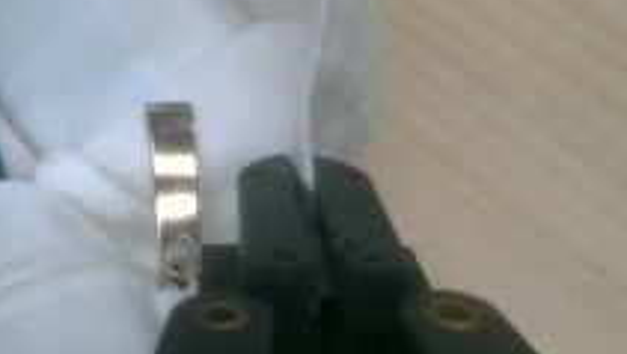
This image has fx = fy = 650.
The camera's distance to the spot at (572, 272) is greater than its distance to the spot at (245, 263) by 0.09 m.
Out of the spot at (378, 200) and the white fabric @ (99, 1), closest to the camera is the spot at (378, 200).
The camera's distance to the spot at (539, 284) comes out to 0.17 m.
From the lens, the spot at (319, 177) is about 0.10 m away.
Judging by eye, the spot at (286, 218) is 0.09 m from the camera.
The camera is separated from the spot at (117, 13) by 0.15 m.
Straight-line distance, the spot at (378, 200) to the white fabric @ (99, 1): 0.10 m.
